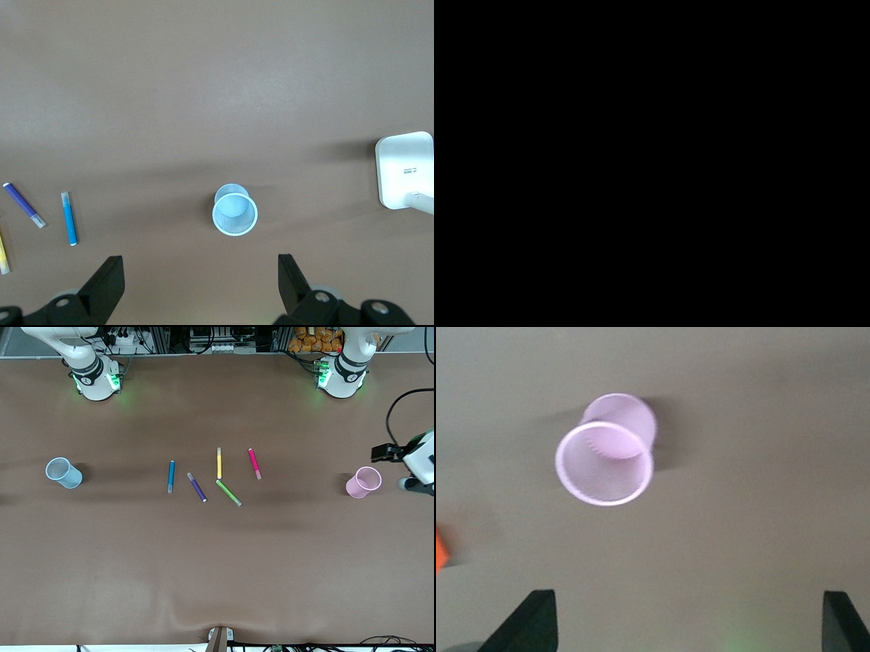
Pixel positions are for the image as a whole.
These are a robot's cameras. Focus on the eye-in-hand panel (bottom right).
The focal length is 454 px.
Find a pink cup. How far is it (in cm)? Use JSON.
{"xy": [606, 469], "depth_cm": 50.9}
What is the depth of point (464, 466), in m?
0.537
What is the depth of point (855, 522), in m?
0.592
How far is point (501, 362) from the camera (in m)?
0.488
